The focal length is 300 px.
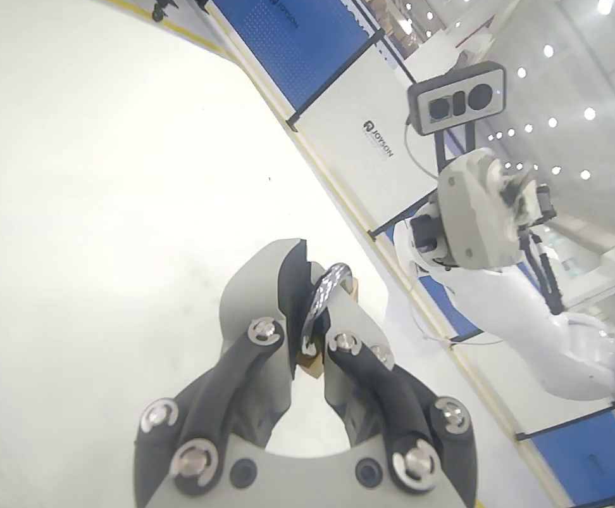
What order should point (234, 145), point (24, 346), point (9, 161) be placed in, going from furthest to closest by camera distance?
1. point (234, 145)
2. point (9, 161)
3. point (24, 346)

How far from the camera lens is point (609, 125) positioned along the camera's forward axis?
3592 mm

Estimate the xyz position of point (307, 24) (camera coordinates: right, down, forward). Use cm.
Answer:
(-0.4, -203.4, 268.4)

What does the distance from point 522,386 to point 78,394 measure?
4.051 m

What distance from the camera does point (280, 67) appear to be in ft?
9.477

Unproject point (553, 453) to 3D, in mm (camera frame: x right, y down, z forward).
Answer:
(2820, 2287, 3130)

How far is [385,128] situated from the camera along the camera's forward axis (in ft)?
9.133

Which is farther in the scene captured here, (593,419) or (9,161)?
(593,419)

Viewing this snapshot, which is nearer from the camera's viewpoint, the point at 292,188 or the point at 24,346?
the point at 24,346

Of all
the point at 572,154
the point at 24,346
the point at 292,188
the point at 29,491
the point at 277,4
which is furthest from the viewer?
the point at 572,154

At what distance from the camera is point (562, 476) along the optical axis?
124.45 inches

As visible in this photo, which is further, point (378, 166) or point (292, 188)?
point (378, 166)

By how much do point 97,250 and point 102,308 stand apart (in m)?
0.042

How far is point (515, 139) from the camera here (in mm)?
5096

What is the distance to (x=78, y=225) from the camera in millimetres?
200

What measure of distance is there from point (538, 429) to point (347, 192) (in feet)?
11.176

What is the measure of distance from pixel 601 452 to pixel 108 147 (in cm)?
490.5

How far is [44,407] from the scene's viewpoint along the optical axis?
0.137 meters

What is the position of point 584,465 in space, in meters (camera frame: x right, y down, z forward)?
(3.160, 2.404, 3.032)

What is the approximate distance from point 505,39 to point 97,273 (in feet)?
20.350

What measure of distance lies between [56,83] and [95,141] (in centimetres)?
6.1

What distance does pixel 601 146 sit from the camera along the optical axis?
384.4cm

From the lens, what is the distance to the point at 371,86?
2701mm
